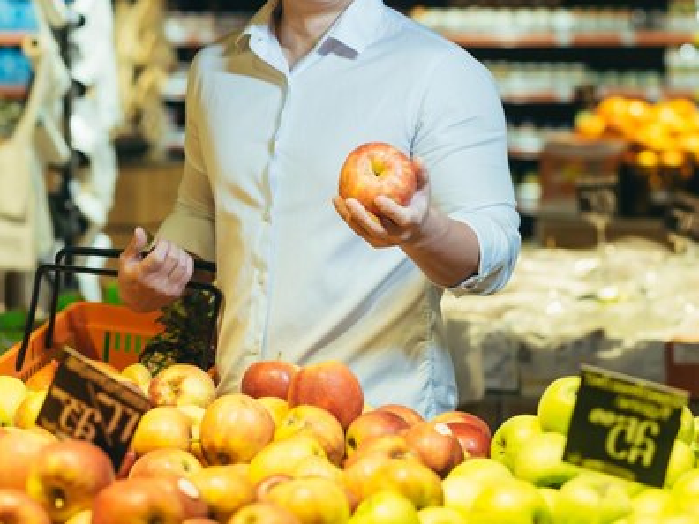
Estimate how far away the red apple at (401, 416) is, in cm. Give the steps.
Opposite edges: (374, 410), (423, 420)
Actual span ≈ 6.8 cm
Span in the image = √((423 - 374)² + (420 - 410)²) = 50 px
Focal length ≈ 1660 px
Depth = focal length × actual span / span in the image = 1660 × 6.8 / 50 = 225.8 cm
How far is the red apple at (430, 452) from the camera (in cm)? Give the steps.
Opposite edges: (413, 425), (451, 470)
Actual span ≈ 7.3 cm
Span in the image = √((451 - 413)² + (470 - 425)²) = 59 px
Depth = focal length × actual span / span in the image = 1660 × 7.3 / 59 = 205.4 cm
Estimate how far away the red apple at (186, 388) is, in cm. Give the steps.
Opposite edges: (148, 385), (216, 388)
Actual span ≈ 9.6 cm
Span in the image = √((216 - 148)² + (388 - 385)²) = 68 px
Depth = focal length × actual span / span in the image = 1660 × 9.6 / 68 = 234.4 cm
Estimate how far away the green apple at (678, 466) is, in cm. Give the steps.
Opposite edges: (680, 439), (667, 488)
Actual span ≈ 6.2 cm
Span in the image = √((680 - 667)² + (488 - 439)²) = 51 px
Depth = focal length × actual span / span in the image = 1660 × 6.2 / 51 = 201.8 cm
